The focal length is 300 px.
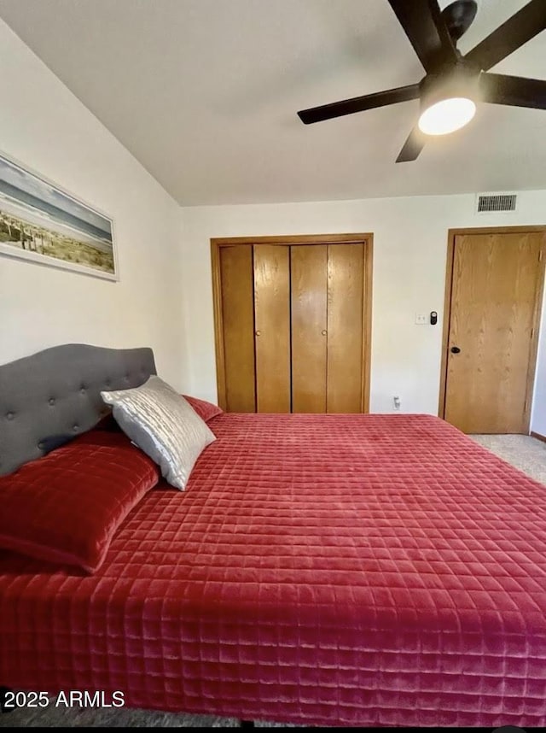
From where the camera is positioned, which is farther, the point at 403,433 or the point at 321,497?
the point at 403,433

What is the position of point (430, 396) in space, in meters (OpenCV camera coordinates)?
(1.64, 0.32, 3.16)

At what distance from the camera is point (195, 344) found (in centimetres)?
329

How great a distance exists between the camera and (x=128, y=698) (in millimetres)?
748

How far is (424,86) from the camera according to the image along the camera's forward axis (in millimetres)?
1196

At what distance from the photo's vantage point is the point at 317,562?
0.83m

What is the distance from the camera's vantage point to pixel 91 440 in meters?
1.22

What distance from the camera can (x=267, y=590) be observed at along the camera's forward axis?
0.74m

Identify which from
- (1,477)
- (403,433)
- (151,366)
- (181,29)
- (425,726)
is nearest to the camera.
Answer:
(425,726)

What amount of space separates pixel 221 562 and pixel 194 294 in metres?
2.78

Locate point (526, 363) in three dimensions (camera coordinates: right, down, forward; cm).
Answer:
(253, -3, 302)

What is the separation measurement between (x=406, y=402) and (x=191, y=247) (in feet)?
9.08

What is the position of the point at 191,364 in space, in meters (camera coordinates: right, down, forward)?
(-0.89, -0.02, 3.31)

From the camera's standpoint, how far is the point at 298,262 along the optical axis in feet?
10.2

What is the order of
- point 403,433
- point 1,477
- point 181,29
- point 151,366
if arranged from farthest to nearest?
point 151,366, point 403,433, point 181,29, point 1,477

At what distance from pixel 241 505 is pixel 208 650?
422 mm

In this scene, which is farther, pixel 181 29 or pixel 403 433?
pixel 403 433

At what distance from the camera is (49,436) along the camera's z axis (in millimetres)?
1243

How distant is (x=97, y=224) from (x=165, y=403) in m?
1.13

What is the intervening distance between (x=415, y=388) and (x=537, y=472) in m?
1.15

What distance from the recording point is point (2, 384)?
109cm

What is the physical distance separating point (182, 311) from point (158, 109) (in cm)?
171

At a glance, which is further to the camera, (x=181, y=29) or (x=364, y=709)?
(x=181, y=29)
